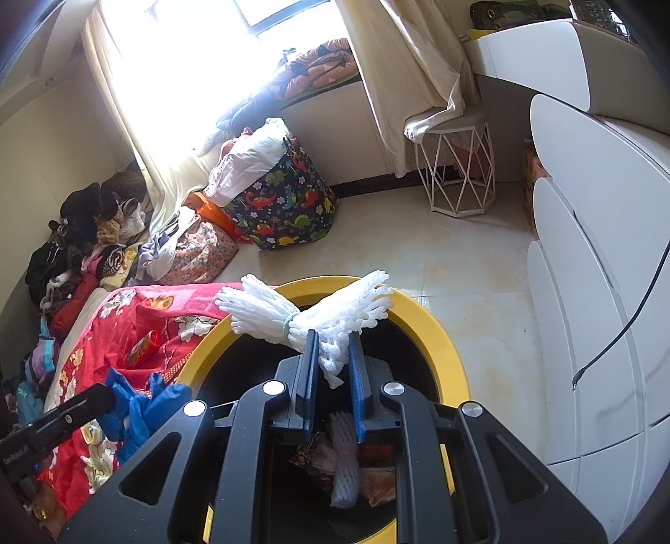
How far is the yellow-rimmed bin at (423, 322) from where the picture was taken?
(A) 56 millimetres
(B) 100 millimetres
(C) 31 millimetres
(D) 180 millimetres
Answer:
(D)
Is it the surface at (274, 98) or the surface at (479, 470) that's closer to the camera?
(A) the surface at (274, 98)
(B) the surface at (479, 470)
Answer:
(B)
distance from camera to the surface at (213, 221)?
(A) 767 millimetres
(B) 1513 millimetres
Answer:
(B)
